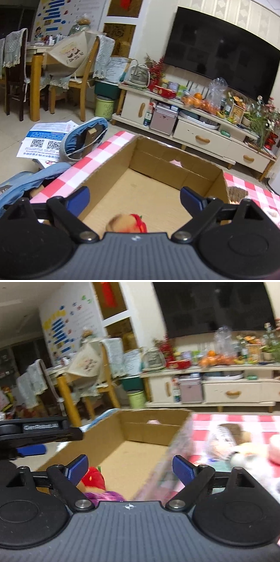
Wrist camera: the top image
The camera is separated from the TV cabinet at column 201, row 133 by 1.29 meters.
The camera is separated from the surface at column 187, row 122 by 1.28 meters.
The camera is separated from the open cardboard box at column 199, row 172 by 0.32 meters.
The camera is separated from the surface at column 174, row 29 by 1.22 meters.
